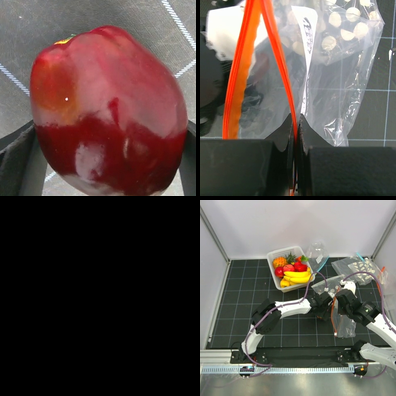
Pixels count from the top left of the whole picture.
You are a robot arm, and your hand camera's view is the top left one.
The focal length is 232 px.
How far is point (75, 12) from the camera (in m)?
0.138
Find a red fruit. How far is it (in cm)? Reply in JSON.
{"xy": [106, 120], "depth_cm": 9.2}
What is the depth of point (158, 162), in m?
0.101
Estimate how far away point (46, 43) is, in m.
0.142
